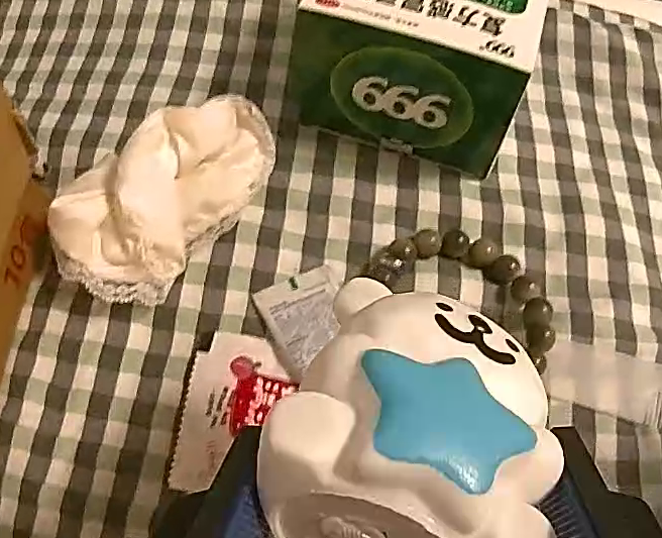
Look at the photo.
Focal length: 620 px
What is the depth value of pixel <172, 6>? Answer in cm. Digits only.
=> 30.6
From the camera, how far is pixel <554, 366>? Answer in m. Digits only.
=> 0.226
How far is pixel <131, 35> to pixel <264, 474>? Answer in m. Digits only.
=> 0.277
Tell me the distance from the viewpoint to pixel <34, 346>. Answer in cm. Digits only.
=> 23.2
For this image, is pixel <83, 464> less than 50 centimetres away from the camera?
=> yes
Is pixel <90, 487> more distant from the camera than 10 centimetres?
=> yes
